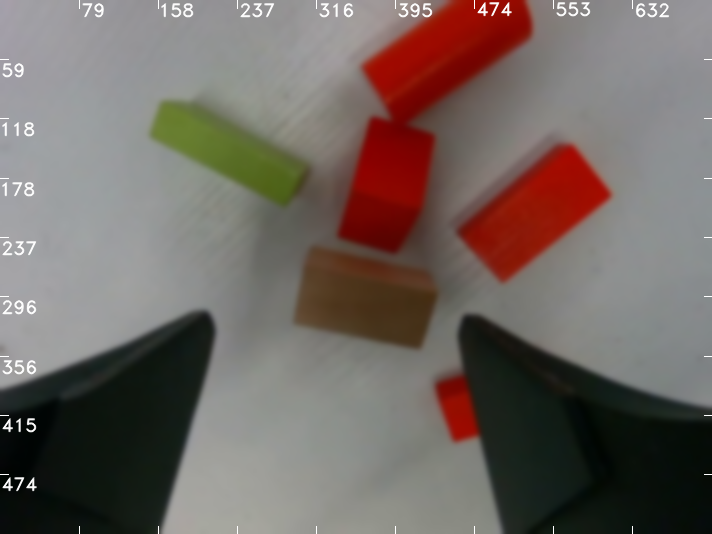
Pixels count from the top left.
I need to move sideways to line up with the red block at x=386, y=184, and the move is 17 millimetres to the right.
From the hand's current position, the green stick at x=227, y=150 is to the left.
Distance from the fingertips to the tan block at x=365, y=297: 15 millimetres.
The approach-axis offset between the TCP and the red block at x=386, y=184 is 36 millimetres.
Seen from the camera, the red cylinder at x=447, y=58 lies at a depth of 132 millimetres.
